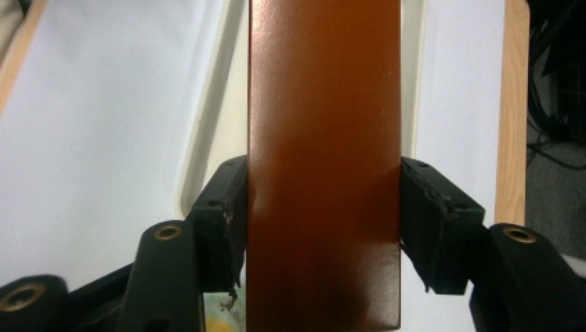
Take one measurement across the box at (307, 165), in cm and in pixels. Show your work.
Actual size ≈ 4.5 cm
Endpoints: (249, 165), (400, 165)
Apparent size = 400 - 249 = 151 px
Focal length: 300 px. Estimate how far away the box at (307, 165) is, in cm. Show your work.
Distance from the camera = focal length * actual size / apparent size = 300 * 4.5 / 151 = 8.9 cm
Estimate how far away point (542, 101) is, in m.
1.278
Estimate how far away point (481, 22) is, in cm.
40.0
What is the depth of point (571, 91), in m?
1.227
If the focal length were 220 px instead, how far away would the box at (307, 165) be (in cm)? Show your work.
Distance from the camera = focal length * actual size / apparent size = 220 * 4.5 / 151 = 6.6 cm
